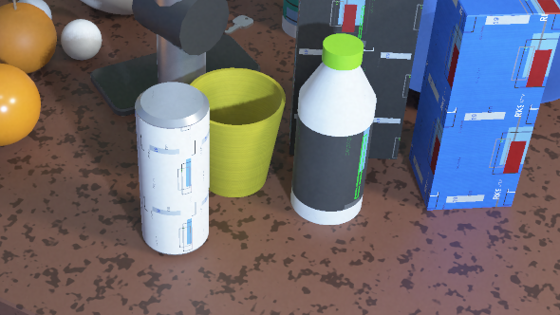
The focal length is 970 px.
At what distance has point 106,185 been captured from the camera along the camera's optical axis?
0.814 metres

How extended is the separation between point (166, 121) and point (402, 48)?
0.724 feet

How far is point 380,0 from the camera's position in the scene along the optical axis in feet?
2.480

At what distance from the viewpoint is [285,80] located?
945 millimetres

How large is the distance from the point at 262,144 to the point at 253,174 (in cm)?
3.4

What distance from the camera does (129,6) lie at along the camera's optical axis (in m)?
0.978

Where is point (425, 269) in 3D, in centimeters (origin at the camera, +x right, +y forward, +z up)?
(11.4, 75.8, -8.8)

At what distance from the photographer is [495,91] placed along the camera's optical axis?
737 mm

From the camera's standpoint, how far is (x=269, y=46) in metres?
0.989

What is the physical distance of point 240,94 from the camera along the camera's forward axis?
818 mm

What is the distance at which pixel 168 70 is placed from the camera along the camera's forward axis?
815 mm

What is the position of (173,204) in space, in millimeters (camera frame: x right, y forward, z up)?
(-79, 716, -35)

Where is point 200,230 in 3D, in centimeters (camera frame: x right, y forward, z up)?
(-6.1, 74.7, -5.6)

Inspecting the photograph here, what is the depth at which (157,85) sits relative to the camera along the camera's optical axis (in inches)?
27.54
